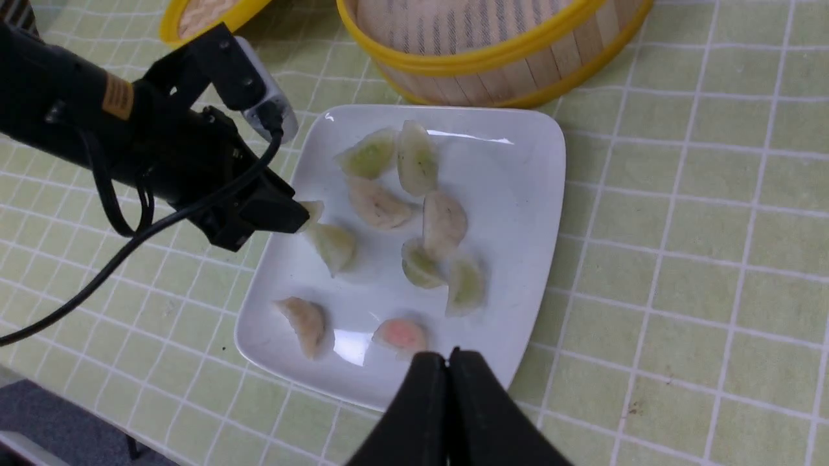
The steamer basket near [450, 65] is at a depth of 423 mm.
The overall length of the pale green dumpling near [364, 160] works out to 50 mm.
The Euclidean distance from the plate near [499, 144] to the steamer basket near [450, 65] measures 71 mm.
